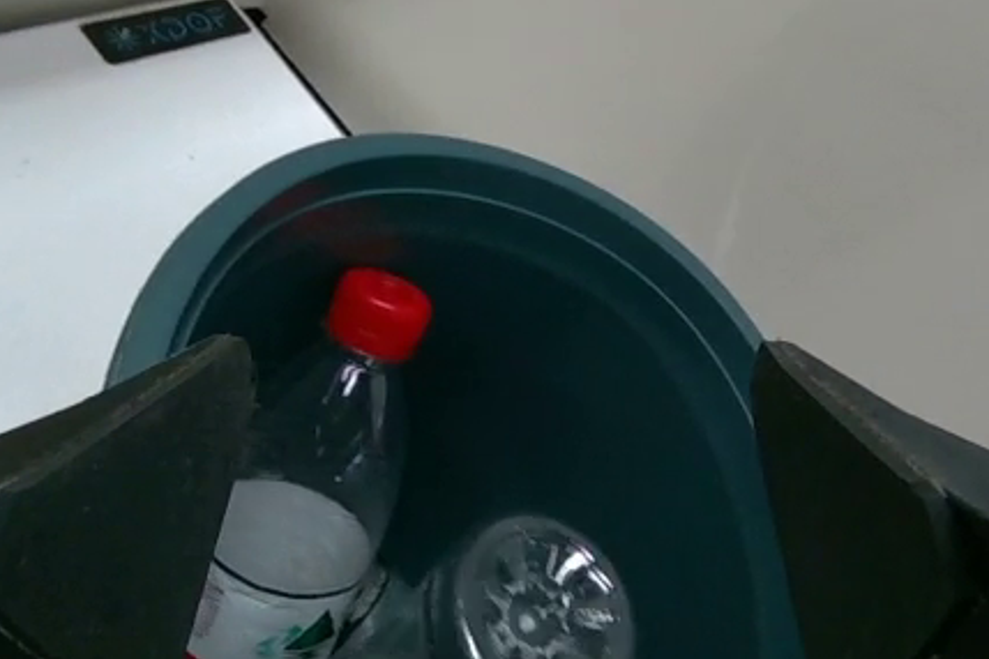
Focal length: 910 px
### Is the red-capped bottle on the gripper's right or left side? Tell me briefly.
Left, judging by the image.

### Left or right of the gripper: the teal bin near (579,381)? Tell me briefly.
For the teal bin, it's right.

### Teleop check — nudging the hand 3 in forward, would it still be short of the teal bin? True or false?
True.

### Advance the TCP 2.6 in along its approach direction: would it remain short of the red-capped bottle? True or false?
False.

